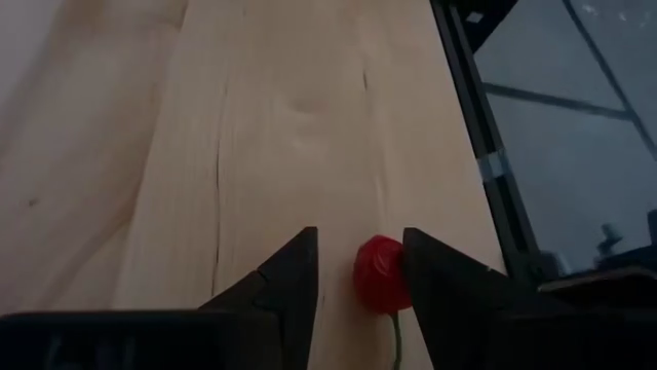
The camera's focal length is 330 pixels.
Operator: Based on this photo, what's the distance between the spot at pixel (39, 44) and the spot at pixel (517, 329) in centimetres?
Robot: 20 cm
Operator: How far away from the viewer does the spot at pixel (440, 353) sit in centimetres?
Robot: 8 cm
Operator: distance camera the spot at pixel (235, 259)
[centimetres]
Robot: 12 cm
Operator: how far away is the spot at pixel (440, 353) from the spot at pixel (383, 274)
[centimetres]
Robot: 3 cm
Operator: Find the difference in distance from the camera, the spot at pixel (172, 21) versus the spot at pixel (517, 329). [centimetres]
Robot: 11 cm
